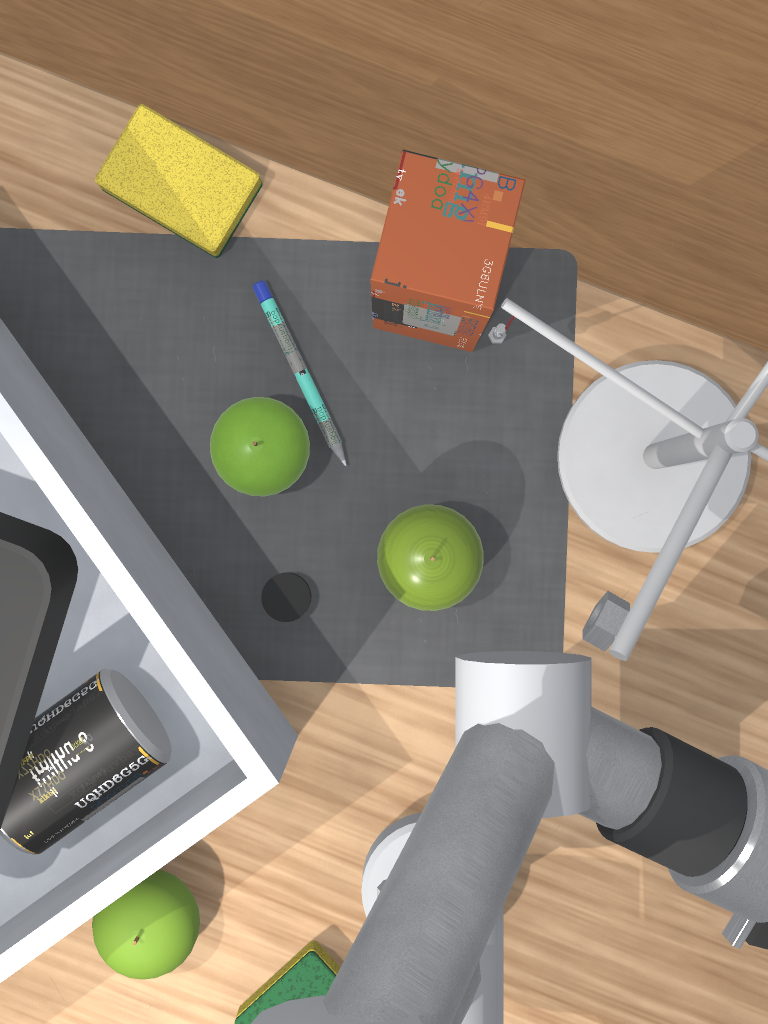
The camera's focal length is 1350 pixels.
Question: How far away from the viewer does the can at (82,760) sit?
Answer: I'd estimate 84.5 centimeters.

Question: How much extra distance from the camera does the cap at (286,597) have compared with the nut at (605,621)?
Answer: Around 20.9 centimeters deeper.

Question: Taking depth into account, what's the distance between the nut at (605,621) and the pen at (299,369)?
Answer: Around 31.4 centimeters.

Question: As seen in the photo, which lies farther from the camera: point (165,841) or point (521,532)?
Answer: That would be point (521,532).

Question: In three-dimensional space, how far apart are the cap at (286,597) and the can at (82,760)?
Answer: 16.9 centimeters or so.

Question: Measure the straight-line distance from point (588,789) to point (171,709).
Answer: I get 33.7 centimeters.

Question: If I'm looking through this camera, how far away is the pen at (299,369)?
Answer: About 91.4 centimeters.

